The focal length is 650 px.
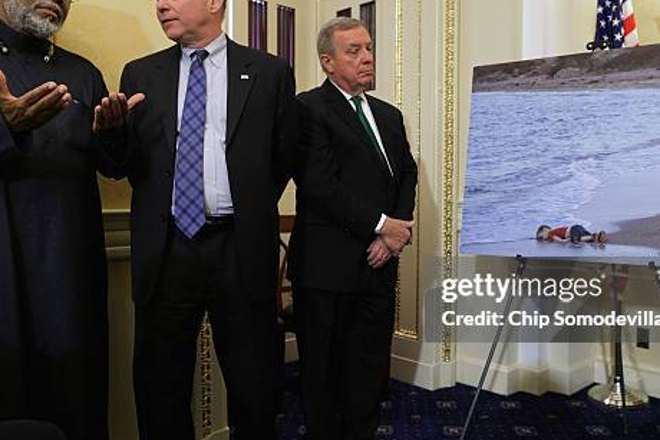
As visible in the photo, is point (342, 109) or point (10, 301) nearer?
point (10, 301)

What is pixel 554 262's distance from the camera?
3388mm

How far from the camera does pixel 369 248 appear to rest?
92.8 inches

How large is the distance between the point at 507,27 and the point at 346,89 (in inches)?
47.9

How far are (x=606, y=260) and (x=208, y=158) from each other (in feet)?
4.53

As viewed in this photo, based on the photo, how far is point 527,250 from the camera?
235cm

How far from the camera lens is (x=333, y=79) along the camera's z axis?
247 centimetres

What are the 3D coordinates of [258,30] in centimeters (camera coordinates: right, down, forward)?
(-43, -115, 388)

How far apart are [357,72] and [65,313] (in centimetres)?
133

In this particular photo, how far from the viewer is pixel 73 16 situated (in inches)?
80.3

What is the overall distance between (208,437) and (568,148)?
1729mm

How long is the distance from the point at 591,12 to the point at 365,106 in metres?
1.70

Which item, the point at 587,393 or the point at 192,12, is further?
the point at 587,393

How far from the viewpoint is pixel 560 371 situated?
333 centimetres

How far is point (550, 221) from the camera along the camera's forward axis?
7.70 feet

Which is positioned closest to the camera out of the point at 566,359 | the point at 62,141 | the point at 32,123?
the point at 32,123

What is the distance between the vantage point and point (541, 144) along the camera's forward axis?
2.42m

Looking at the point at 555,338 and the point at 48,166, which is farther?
the point at 555,338

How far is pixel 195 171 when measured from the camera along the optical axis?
1858mm

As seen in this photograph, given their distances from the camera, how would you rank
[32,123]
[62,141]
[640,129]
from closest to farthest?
[32,123], [62,141], [640,129]

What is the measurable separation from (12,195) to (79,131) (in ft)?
0.81

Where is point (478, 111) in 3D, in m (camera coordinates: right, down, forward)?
(0.60, -0.44, 2.60)

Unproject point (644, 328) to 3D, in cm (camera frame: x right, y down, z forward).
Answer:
(165, 57, 336)
